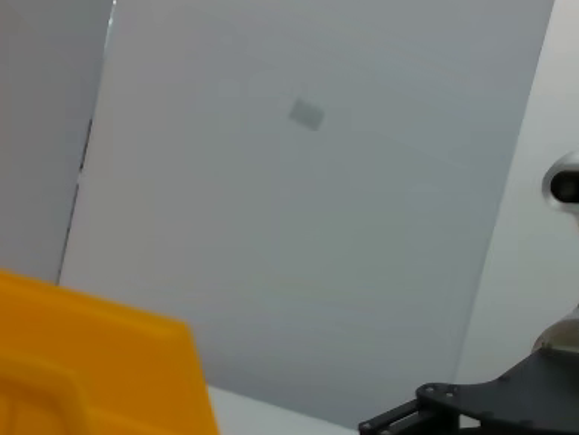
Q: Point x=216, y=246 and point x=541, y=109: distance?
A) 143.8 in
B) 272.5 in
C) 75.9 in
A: C)
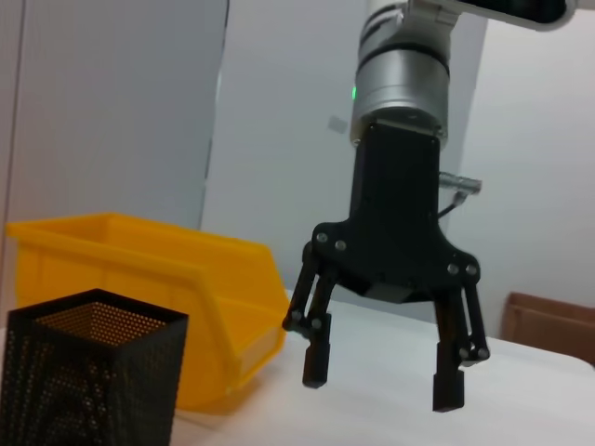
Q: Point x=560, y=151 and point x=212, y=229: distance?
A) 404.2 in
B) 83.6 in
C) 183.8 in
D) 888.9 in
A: B)
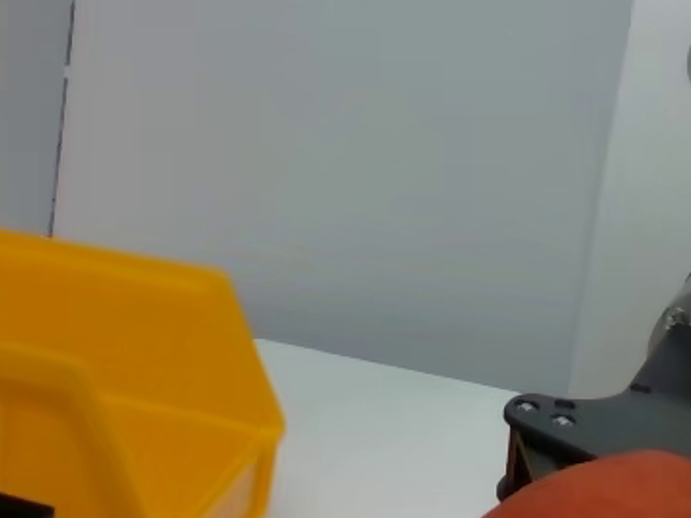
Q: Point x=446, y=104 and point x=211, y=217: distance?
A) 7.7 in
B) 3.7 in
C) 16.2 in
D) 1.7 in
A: A)
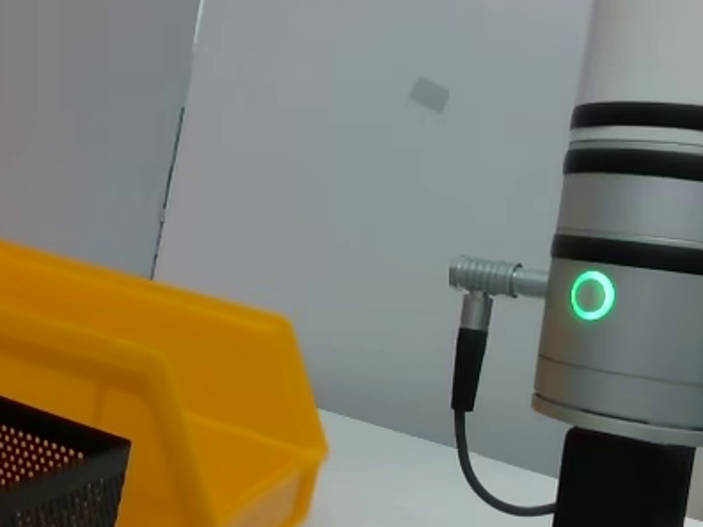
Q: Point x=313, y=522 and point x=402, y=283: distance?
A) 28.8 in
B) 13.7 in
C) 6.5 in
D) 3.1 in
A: B)
